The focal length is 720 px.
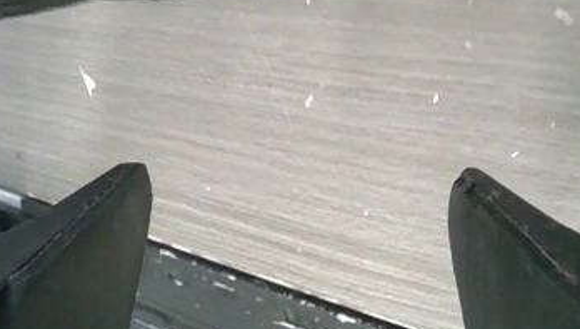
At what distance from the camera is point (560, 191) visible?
347mm

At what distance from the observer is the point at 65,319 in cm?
10.4

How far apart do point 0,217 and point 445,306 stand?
0.377 meters

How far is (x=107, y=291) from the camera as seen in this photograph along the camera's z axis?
126mm

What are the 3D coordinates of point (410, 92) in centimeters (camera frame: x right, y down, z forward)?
(6.5, -3.9, 38.3)

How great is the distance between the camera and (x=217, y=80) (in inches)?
17.98

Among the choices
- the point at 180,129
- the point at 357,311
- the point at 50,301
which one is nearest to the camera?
the point at 50,301

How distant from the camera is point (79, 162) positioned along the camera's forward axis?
0.545 meters

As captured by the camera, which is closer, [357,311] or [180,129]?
[357,311]

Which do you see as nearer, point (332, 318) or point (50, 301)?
point (50, 301)

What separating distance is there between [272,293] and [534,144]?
0.191 meters

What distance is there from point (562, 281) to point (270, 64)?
14.00 inches

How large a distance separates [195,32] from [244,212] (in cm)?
11.9

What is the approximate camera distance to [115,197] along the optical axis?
0.129 meters

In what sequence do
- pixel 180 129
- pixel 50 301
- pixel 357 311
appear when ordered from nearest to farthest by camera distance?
pixel 50 301 → pixel 357 311 → pixel 180 129

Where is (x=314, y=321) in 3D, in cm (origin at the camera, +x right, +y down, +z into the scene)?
(1.5, 9.3, 44.3)

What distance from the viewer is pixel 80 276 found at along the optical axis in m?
0.110

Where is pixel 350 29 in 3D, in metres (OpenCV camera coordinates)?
(0.034, -0.076, 0.397)

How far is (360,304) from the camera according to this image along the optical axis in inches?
16.64

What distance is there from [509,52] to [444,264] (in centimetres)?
11.8

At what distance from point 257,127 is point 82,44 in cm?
16.7

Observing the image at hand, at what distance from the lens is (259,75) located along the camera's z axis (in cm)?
43.8

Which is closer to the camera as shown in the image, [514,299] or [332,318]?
[514,299]
